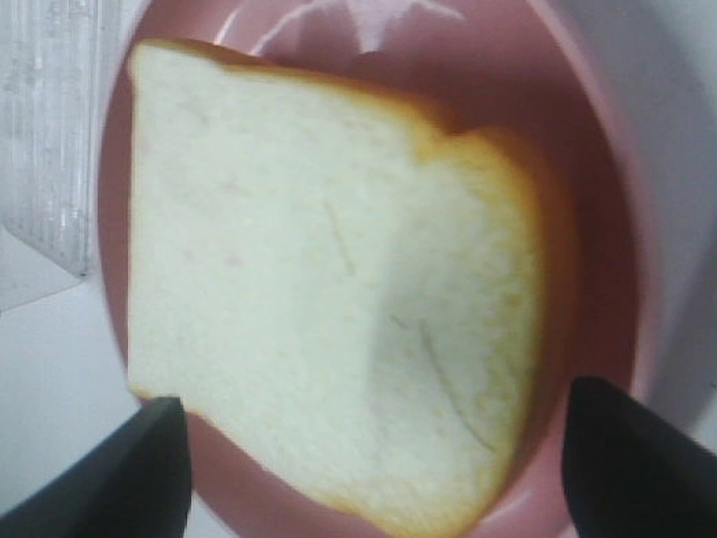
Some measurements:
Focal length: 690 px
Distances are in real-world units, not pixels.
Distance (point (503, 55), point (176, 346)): 5 inches
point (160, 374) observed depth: 8 inches
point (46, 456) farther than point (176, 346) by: 8 inches
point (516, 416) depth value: 5 inches
